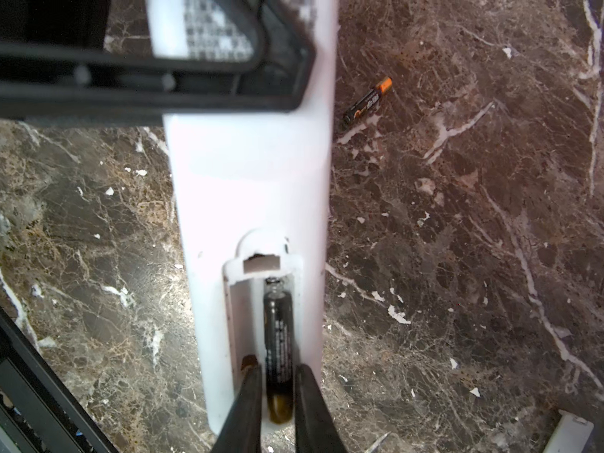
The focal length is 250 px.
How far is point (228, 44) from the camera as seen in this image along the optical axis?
2.39 inches

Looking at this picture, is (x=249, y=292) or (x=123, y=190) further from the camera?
(x=123, y=190)

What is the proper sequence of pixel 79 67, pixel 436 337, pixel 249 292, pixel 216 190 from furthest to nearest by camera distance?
pixel 436 337
pixel 249 292
pixel 216 190
pixel 79 67

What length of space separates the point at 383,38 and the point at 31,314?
0.37 meters

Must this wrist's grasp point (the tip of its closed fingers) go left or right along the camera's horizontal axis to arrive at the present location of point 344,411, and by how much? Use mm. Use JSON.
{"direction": "right", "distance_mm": 44}

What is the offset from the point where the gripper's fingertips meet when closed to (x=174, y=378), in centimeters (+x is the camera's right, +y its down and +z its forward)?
(-9.7, 6.6, 10.7)

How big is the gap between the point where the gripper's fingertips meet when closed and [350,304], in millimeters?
132

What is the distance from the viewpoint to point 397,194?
0.722 ft

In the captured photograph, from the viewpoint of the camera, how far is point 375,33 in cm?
22.3

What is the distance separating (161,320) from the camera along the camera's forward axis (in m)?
0.20

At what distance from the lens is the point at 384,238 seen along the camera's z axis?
0.715 ft

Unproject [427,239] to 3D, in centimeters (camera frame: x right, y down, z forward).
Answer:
(10.2, 1.0, 22.1)

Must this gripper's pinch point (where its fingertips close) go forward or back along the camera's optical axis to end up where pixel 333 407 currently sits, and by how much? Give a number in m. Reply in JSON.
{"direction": "forward", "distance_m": 0.118}

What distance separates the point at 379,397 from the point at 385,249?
114 millimetres

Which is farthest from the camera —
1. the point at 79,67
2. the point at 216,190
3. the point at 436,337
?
the point at 436,337

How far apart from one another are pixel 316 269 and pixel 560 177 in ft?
0.84

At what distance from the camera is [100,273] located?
0.646ft

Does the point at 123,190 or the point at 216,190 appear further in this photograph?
the point at 123,190

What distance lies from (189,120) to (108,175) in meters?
0.19

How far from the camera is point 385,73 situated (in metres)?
0.22

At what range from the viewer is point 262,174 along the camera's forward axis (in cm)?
7.1

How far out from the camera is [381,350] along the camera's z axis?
21.5cm

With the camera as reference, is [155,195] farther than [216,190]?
Yes

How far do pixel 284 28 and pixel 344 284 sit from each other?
0.596 feet

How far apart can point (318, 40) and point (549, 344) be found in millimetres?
287

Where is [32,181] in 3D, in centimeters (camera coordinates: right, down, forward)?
(-23.0, -3.6, 19.4)

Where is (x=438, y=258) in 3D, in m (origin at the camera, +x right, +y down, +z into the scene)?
(0.110, 0.025, 0.221)
